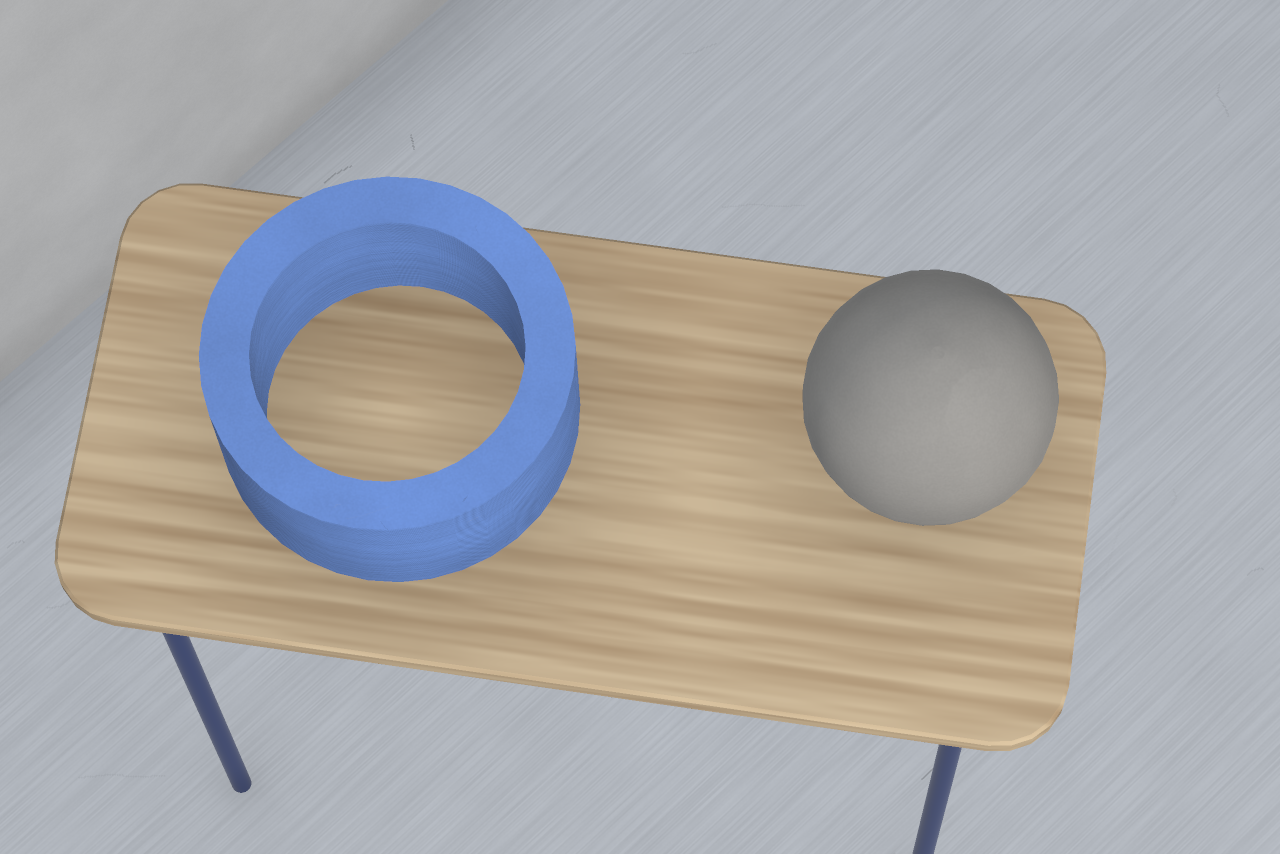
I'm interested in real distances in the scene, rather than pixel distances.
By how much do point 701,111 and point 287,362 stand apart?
0.32 metres

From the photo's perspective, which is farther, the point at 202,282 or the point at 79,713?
the point at 79,713

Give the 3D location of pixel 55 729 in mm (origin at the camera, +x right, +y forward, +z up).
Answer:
(-200, 1320, -103)

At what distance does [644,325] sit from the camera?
1113 millimetres

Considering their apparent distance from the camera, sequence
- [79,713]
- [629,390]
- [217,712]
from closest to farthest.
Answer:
[629,390] → [217,712] → [79,713]

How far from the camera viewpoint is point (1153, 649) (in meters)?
1.32

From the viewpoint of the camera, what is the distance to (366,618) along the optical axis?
1.08 metres

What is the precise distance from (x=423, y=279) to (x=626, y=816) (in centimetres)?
26.8

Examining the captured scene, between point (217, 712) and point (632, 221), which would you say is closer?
point (217, 712)

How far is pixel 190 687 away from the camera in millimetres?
1187

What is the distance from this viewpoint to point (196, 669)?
1172 mm

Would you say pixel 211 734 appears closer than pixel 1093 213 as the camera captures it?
Yes

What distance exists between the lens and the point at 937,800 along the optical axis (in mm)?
1178

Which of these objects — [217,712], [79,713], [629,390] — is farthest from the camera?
[79,713]

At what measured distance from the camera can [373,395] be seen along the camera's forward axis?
1.11m

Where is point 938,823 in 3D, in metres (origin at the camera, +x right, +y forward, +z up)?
(0.093, 1.208, -0.124)

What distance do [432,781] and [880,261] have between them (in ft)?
0.81

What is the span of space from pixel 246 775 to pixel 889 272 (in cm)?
28.9

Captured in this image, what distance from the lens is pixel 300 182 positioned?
1386mm

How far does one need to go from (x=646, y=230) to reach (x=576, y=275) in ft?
0.86

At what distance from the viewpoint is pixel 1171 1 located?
1406 millimetres

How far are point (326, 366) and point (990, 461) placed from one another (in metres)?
0.20

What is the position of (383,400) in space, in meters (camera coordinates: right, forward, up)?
(-0.073, 1.107, 0.008)
